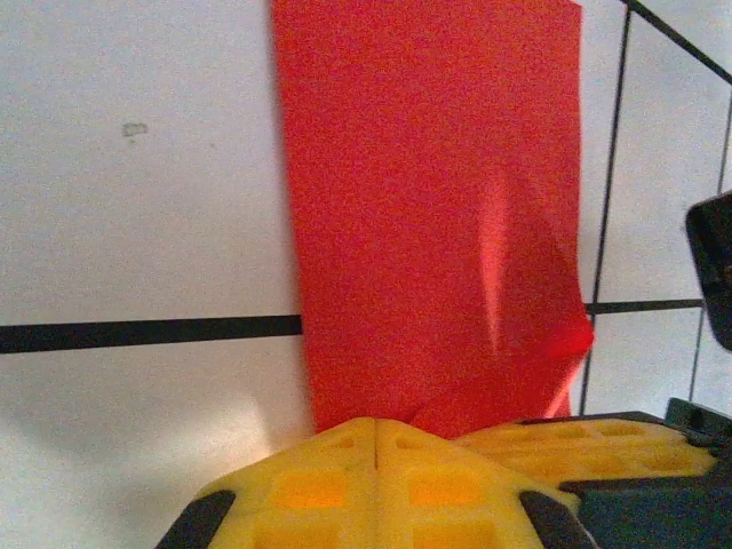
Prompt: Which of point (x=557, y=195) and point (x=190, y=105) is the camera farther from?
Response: That would be point (x=557, y=195).

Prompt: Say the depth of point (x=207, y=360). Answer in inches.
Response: Somewhere near 3.1 inches.

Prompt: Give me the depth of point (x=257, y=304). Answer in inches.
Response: Approximately 3.3 inches.

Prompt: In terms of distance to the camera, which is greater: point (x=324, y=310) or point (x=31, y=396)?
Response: Point (x=324, y=310) is further away.

